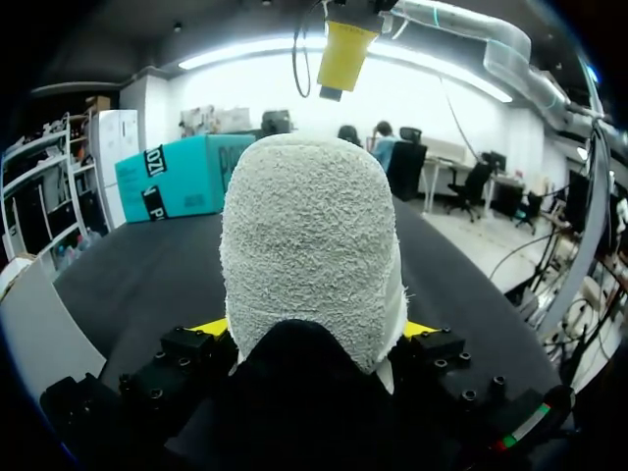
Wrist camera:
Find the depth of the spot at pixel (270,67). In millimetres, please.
About 2278 mm.
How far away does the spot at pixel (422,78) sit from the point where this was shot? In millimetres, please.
About 2286 mm.
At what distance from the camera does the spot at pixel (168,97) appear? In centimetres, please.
About 228.9 cm.
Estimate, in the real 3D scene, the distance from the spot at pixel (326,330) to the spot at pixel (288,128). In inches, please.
About 108.2 in.
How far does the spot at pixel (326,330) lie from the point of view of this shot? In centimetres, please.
About 6.3 cm.
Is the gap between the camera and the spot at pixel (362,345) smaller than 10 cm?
Yep.
